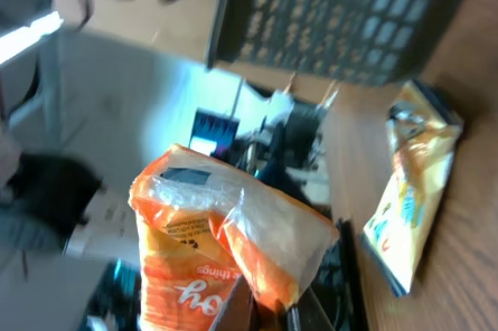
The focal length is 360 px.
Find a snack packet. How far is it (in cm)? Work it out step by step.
Position in the image: (423, 123)
Edges: (383, 268), (433, 93)
Span in pixels = sqrt((433 - 383)^2 + (268 - 93)^2) = 182 px
Real span ≈ 19.8 cm
Distance = focal length * real span / span in pixels = 360 * 19.8 / 182 = 39.2 cm
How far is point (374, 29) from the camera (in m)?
0.442
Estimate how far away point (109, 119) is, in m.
3.646
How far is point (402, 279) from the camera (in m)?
0.369
